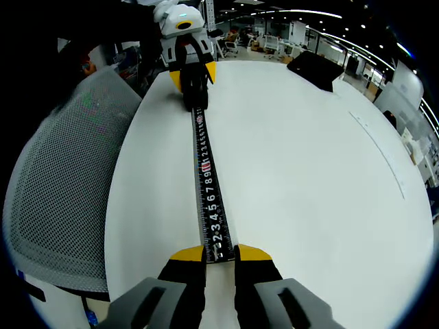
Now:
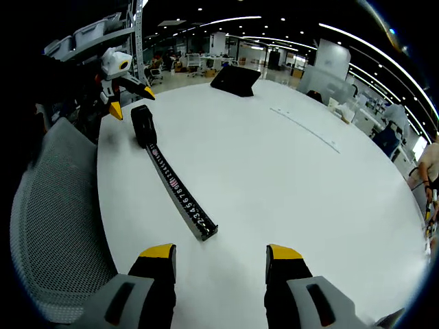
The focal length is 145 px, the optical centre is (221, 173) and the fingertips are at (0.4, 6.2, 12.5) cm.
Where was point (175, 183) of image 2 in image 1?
[207, 167]
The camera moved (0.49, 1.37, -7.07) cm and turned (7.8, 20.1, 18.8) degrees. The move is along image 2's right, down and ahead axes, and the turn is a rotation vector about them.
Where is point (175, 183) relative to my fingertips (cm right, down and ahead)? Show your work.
Same point in image 1: (207, 167)
Lens distortion: too large to triangulate
Depth by eye ≈ 21.9 cm
Right of the camera ≈ -7.2 cm
Down from the camera ≈ 1.5 cm
From the fingertips = (right, down, depth) − fingertips = (-7.2, 1.5, 21.9) − (0.4, 6.2, 12.5) = (-7.6, -4.7, 9.4) cm
Between the fingers? no
